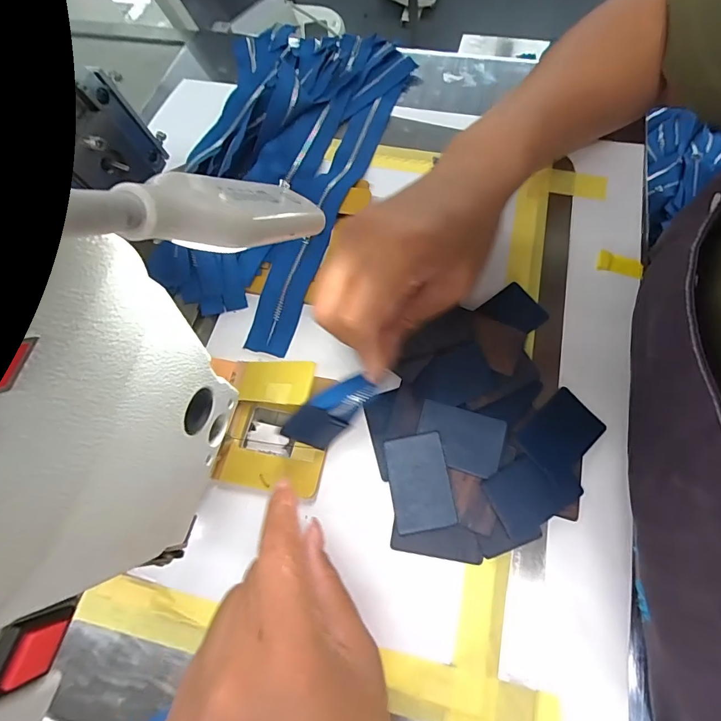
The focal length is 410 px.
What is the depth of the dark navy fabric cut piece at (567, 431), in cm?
25.3
